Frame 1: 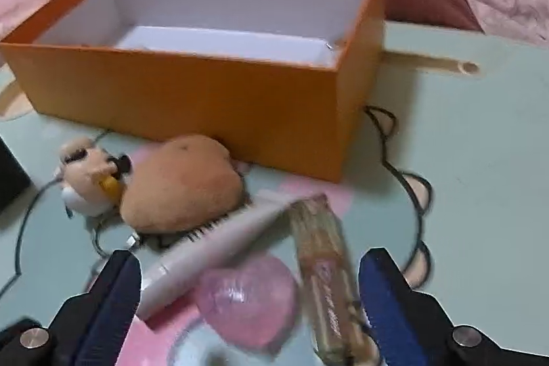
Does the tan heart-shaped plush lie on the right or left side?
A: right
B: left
B
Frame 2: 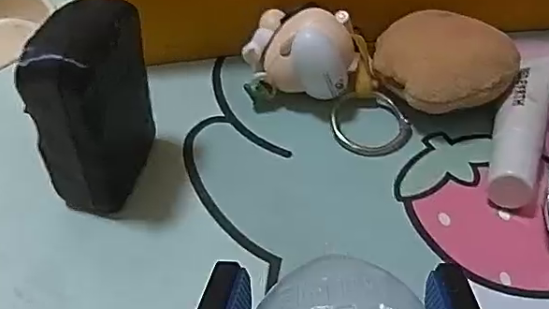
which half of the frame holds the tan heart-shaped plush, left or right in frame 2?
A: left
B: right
B
